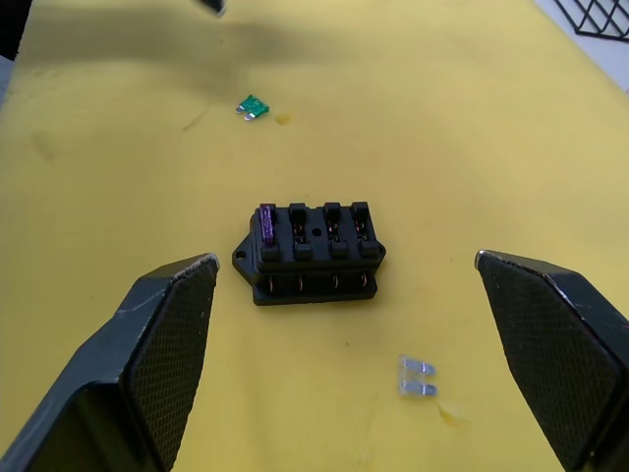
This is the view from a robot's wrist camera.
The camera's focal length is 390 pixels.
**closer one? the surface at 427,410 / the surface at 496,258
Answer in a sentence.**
Comparing the surface at 427,410 and the surface at 496,258, the smaller distance from the camera belongs to the surface at 496,258.

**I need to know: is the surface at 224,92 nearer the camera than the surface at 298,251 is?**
no

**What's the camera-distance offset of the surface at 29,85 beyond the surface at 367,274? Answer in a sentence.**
Taking the surface at 367,274 as the reference, the surface at 29,85 is farther away by 0.075 m.

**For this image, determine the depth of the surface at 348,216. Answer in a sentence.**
From where the picture was taken, the surface at 348,216 is about 0.208 m away.

